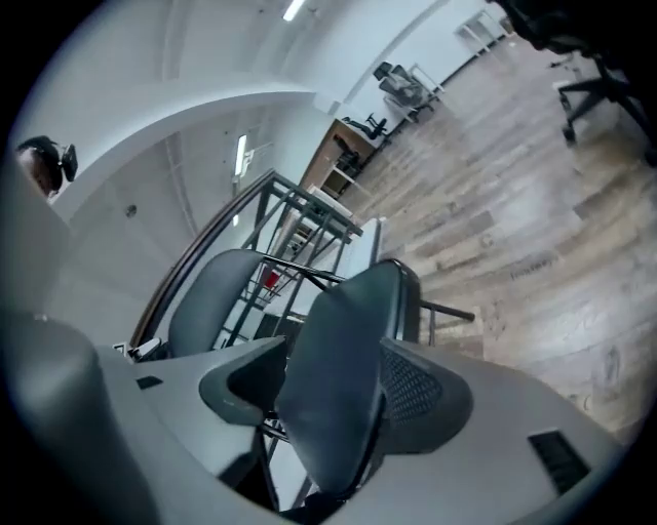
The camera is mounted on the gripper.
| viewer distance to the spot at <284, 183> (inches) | 41.9 |
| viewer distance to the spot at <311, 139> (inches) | 144.4 |
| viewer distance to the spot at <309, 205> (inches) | 43.2 |
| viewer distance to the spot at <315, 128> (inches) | 133.2 |
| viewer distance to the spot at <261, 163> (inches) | 178.3 |
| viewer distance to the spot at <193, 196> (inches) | 116.4 |
